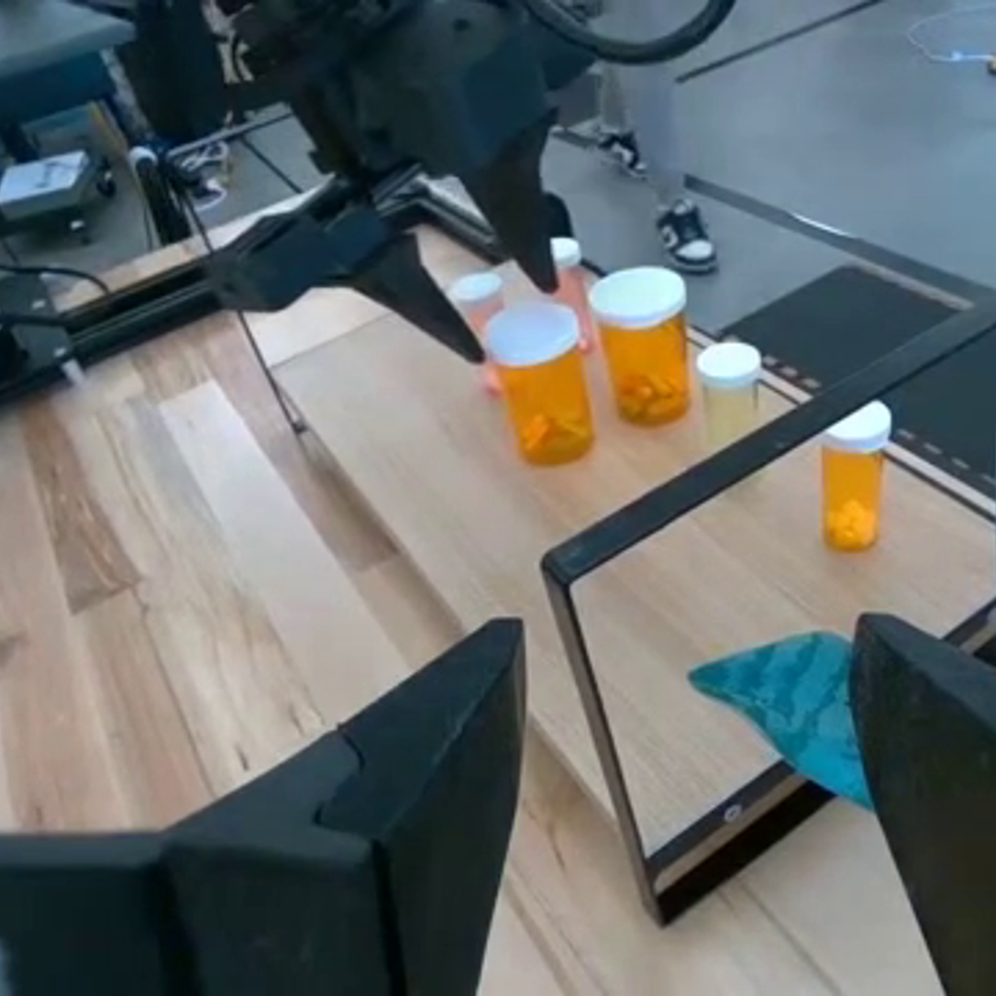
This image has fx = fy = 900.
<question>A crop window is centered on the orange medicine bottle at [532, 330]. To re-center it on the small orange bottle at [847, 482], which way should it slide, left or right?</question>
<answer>Right</answer>
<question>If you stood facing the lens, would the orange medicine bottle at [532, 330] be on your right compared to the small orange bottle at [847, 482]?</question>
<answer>Yes</answer>
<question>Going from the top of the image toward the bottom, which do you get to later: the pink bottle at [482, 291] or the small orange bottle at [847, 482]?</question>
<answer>The small orange bottle</answer>
